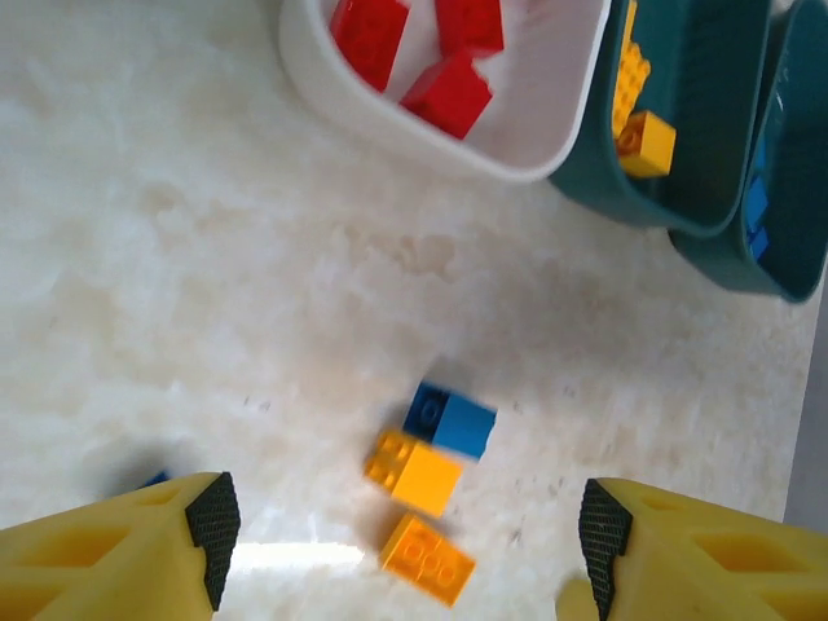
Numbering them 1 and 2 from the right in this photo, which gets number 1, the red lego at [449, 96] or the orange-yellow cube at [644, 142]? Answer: The orange-yellow cube
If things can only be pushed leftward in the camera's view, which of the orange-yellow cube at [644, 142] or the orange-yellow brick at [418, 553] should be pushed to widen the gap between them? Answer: The orange-yellow brick
